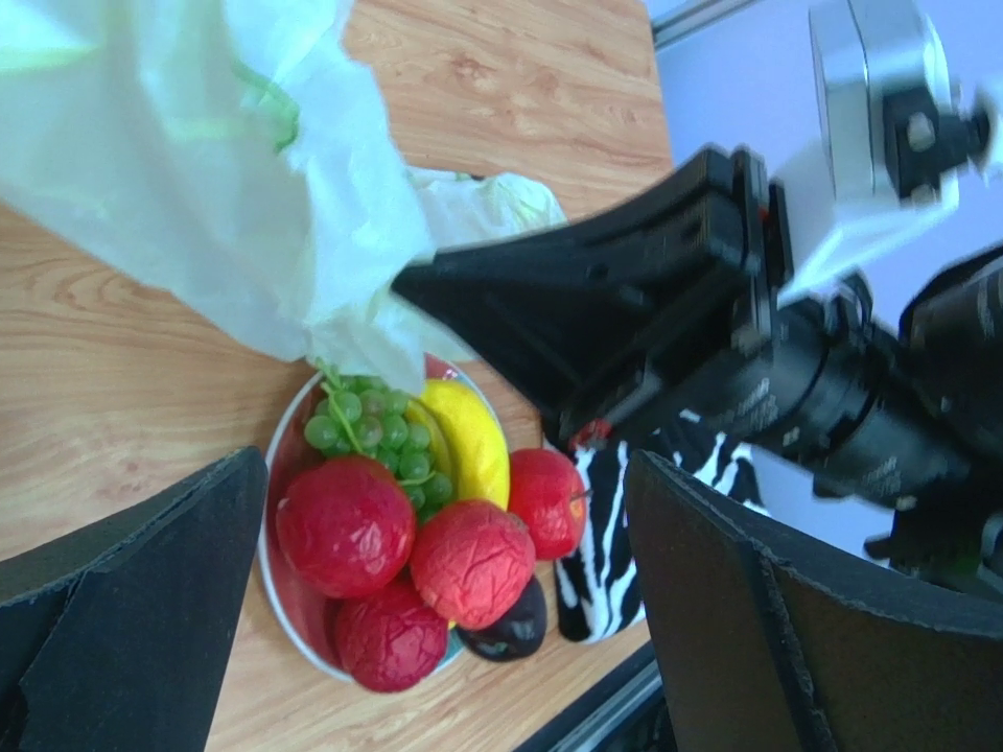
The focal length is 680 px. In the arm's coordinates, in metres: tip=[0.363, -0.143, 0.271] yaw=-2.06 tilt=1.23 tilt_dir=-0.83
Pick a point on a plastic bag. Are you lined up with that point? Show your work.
Plastic bag: pixel (282, 186)
Spot straight below the gripper: (85, 499)
Gap right in the image ≈ -0.007 m (as if seen from straight overhead; perspective puts the point's pixel right of the landing spot)
Gap up in the image ≈ 0.092 m
Image right, in the arm's axes = (cos(yaw), sin(yaw)) = (cos(-2.06), sin(-2.06)) = (-0.470, -0.883)
Image up, in the arm's axes = (-sin(yaw), cos(yaw)) = (0.883, -0.470)
Move = gap right × image right + gap up × image up = -0.007 × (-0.470, -0.883) + 0.092 × (0.883, -0.470) = (0.085, -0.037) m
Target = tip + move = (0.363, -0.143) + (0.085, -0.037) = (0.448, -0.180) m
Length of the move = √(0.085² + (-0.037)²) = 0.093 m
Lined up (within 0.02 m)? 0.093 ≥ 0.02, so no
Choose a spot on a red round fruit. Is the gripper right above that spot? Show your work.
Red round fruit: pixel (347, 513)
Spot straight below the gripper: (85, 499)
Gap right in the image ≈ 0.103 m
Gap up in the image ≈ -0.005 m
Image right, in the arm's axes = (cos(yaw), sin(yaw)) = (cos(-2.06), sin(-2.06)) = (-0.470, -0.883)
Image up, in the arm's axes = (-sin(yaw), cos(yaw)) = (0.883, -0.470)
Move = gap right × image right + gap up × image up = 0.103 × (-0.470, -0.883) + (-0.005) × (0.883, -0.470) = (-0.053, -0.089) m
Target = tip + move = (0.363, -0.143) + (-0.053, -0.089) = (0.310, -0.232) m
Length of the move = √((-0.053)² + (-0.089)²) = 0.104 m
Lined up (within 0.02 m)? 0.104 ≥ 0.02, so no
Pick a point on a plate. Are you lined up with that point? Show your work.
Plate: pixel (305, 609)
Spot straight below the gripper: (85, 499)
Gap right in the image ≈ 0.117 m
Gap up in the image ≈ -0.058 m
Image right, in the arm's axes = (cos(yaw), sin(yaw)) = (cos(-2.06), sin(-2.06)) = (-0.470, -0.883)
Image up, in the arm's axes = (-sin(yaw), cos(yaw)) = (0.883, -0.470)
Move = gap right × image right + gap up × image up = 0.117 × (-0.470, -0.883) + (-0.058) × (0.883, -0.470) = (-0.106, -0.076) m
Target = tip + move = (0.363, -0.143) + (-0.106, -0.076) = (0.257, -0.219) m
Length of the move = √((-0.106)² + (-0.076)²) = 0.130 m
Lined up (within 0.02 m)? 0.130 ≥ 0.02, so no
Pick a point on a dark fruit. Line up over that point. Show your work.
Dark fruit: pixel (509, 640)
Spot straight below the gripper: (85, 499)
Gap right in the image ≈ 0.238 m
Gap up in the image ≈ -0.081 m
Image right, in the arm's axes = (cos(yaw), sin(yaw)) = (cos(-2.06), sin(-2.06)) = (-0.470, -0.883)
Image up, in the arm's axes = (-sin(yaw), cos(yaw)) = (0.883, -0.470)
Move = gap right × image right + gap up × image up = 0.238 × (-0.470, -0.883) + (-0.081) × (0.883, -0.470) = (-0.183, -0.172) m
Target = tip + move = (0.363, -0.143) + (-0.183, -0.172) = (0.180, -0.315) m
Length of the move = √((-0.183)² + (-0.172)²) = 0.251 m
Lined up already (within 0.02 m)? 0.251 ≥ 0.02, so no
